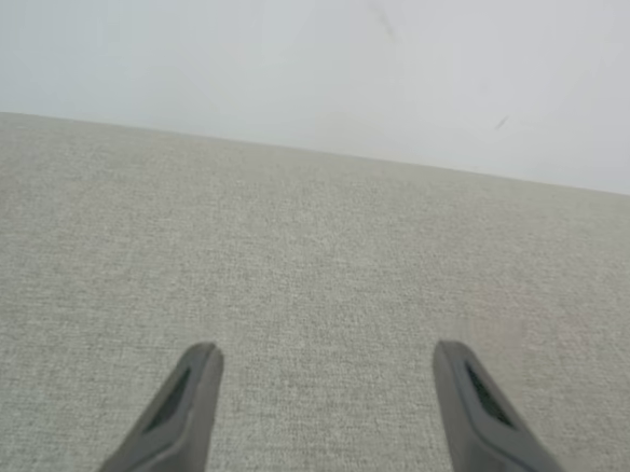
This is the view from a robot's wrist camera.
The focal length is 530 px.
* **farther from camera (the spot at column 213, row 192 vs the spot at column 426, row 26):** the spot at column 426, row 26
* **direct distance the spot at column 373, row 397–the spot at column 361, row 44:** 45.3 cm
* **depth at the spot at column 373, row 397:** 20.0 cm
* **the spot at column 361, row 44 depth beyond the spot at column 621, row 263:** 24.8 cm
* **the spot at column 285, row 419 observed depth:** 18.6 cm
* **the spot at column 94, row 167 depth:** 33.3 cm
* **the spot at column 213, row 192 / the spot at column 621, row 263 distance:** 25.0 cm
